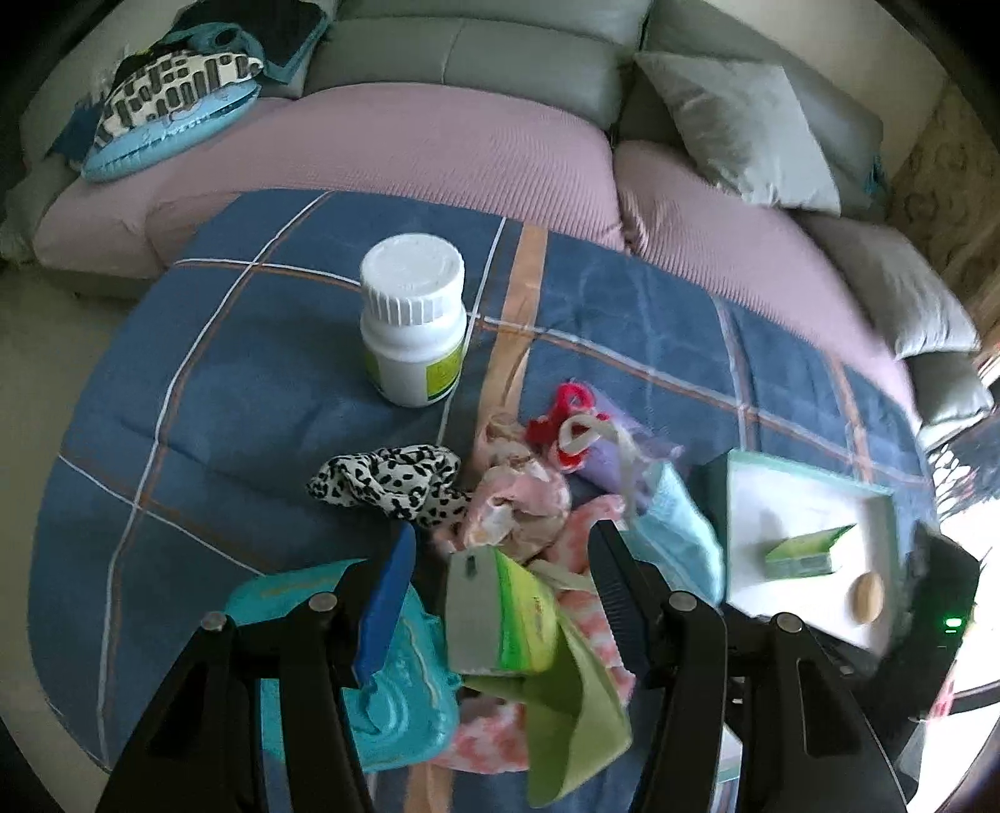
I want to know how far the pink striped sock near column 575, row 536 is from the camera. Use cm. 19.3 cm.
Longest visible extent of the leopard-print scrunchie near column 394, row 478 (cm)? 6.7 cm.
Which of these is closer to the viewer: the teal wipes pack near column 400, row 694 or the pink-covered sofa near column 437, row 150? The teal wipes pack.
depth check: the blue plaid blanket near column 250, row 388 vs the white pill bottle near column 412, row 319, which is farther The blue plaid blanket.
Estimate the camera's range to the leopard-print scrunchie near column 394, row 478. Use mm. 166 mm.
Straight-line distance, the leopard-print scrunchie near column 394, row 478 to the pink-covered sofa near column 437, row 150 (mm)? 457 mm.
